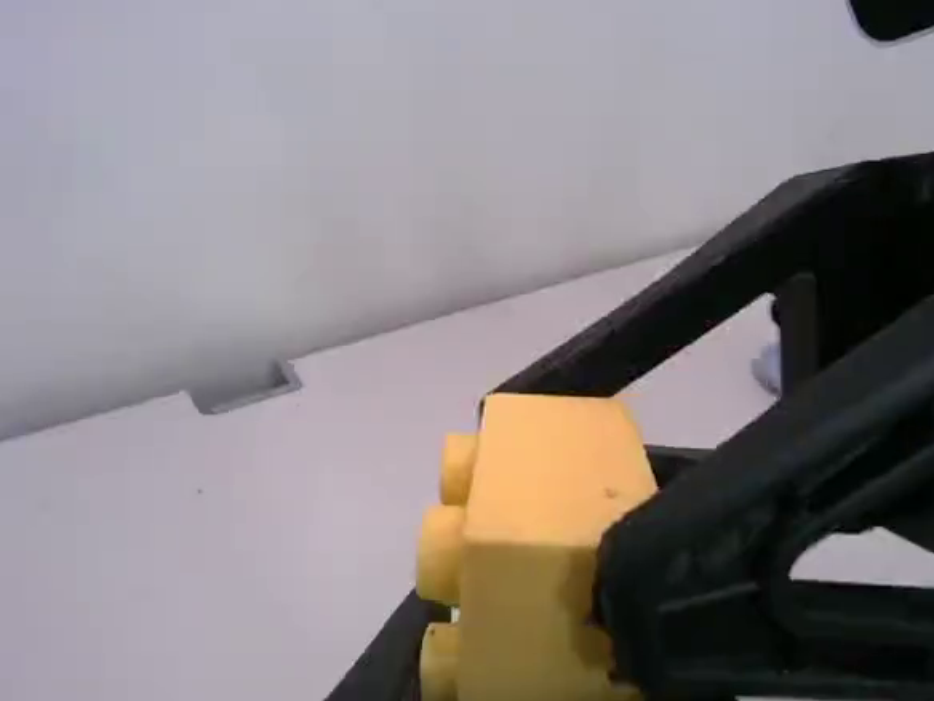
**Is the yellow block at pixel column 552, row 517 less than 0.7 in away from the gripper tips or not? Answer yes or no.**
no

